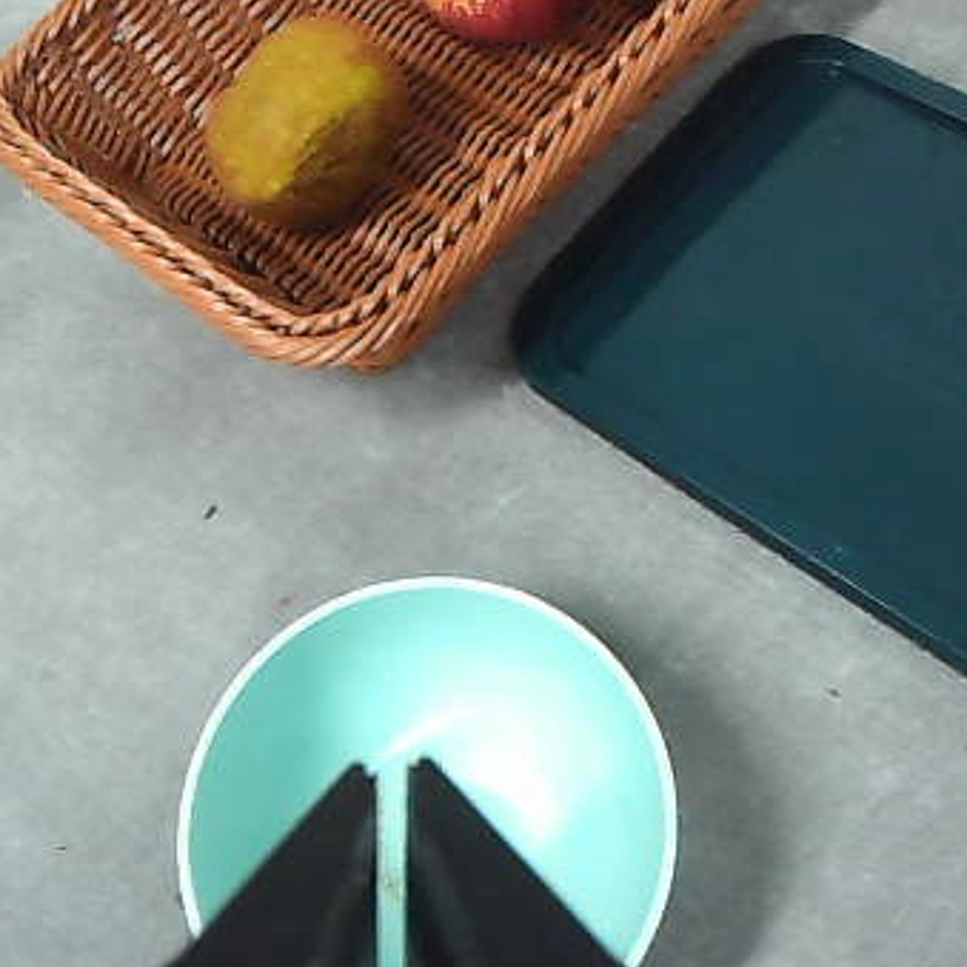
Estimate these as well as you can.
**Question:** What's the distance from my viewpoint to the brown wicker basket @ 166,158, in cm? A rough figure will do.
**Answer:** 48 cm or so.

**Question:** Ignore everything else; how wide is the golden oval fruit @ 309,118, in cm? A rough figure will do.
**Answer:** That'd be about 6 cm.

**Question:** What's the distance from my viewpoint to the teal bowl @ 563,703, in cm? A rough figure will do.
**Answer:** It's roughly 35 cm from the lens.

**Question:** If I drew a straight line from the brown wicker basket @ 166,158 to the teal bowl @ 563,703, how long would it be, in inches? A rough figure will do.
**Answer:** I get 10 in.

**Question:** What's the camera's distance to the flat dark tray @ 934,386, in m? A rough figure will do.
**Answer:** I'd estimate 0.38 m.

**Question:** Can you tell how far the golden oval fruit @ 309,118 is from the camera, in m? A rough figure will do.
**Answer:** It's about 0.41 m away.

